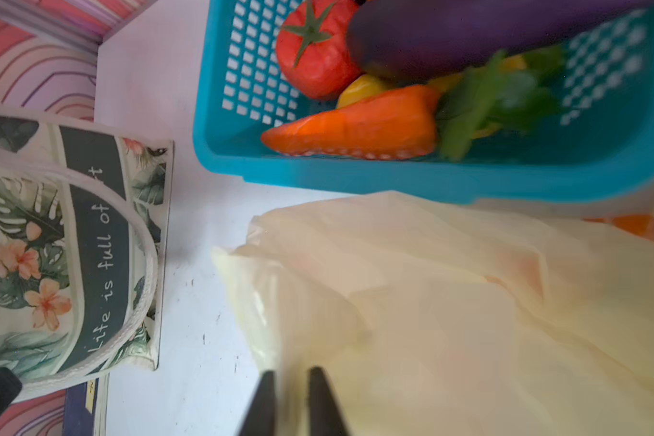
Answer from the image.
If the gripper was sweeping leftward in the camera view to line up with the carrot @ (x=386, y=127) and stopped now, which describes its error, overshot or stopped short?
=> overshot
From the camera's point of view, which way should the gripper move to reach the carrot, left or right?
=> right
